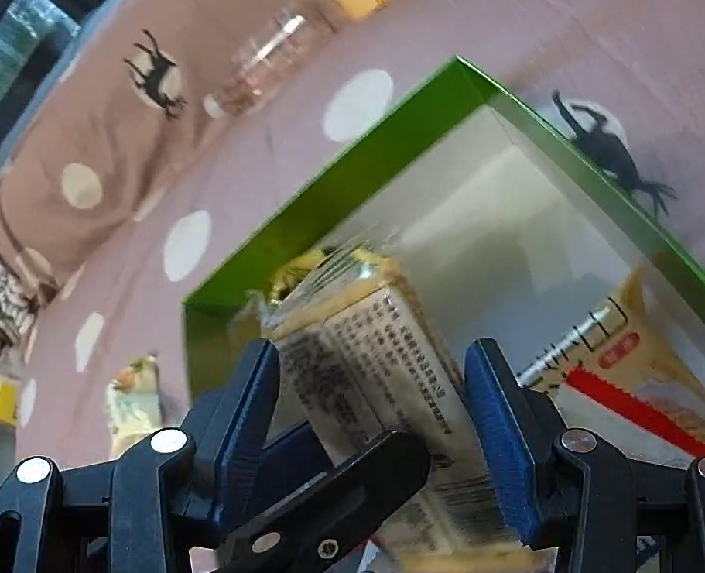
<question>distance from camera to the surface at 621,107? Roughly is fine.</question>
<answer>216 mm</answer>
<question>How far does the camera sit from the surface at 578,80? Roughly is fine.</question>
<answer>239 mm</answer>
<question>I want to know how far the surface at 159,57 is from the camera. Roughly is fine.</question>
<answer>488 mm</answer>
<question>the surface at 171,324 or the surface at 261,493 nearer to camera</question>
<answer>the surface at 261,493</answer>
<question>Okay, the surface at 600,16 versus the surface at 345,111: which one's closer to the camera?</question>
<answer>the surface at 600,16</answer>
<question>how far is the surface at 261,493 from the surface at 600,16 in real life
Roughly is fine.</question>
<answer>321 mm</answer>
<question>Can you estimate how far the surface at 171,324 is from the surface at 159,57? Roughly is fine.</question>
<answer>323 mm</answer>
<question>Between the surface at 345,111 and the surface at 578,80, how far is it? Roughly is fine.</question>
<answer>189 mm</answer>
